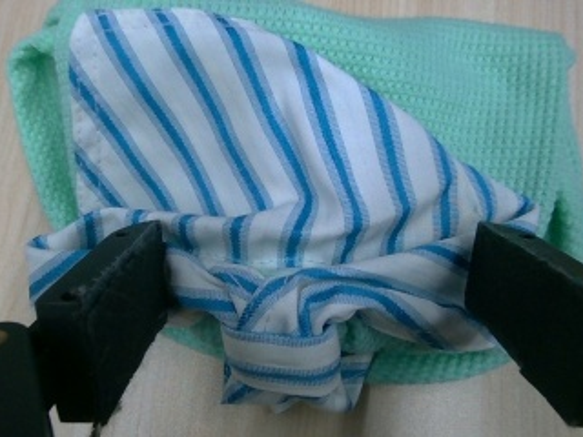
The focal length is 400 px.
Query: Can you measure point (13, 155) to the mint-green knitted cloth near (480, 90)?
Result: 6.1 in
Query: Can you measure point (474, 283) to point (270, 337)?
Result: 1.9 in
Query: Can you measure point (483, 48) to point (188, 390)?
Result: 5.5 in
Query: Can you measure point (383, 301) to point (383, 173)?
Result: 1.1 in
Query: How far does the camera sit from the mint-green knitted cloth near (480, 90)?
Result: 4.7 in
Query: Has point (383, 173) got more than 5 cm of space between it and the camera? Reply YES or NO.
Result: YES
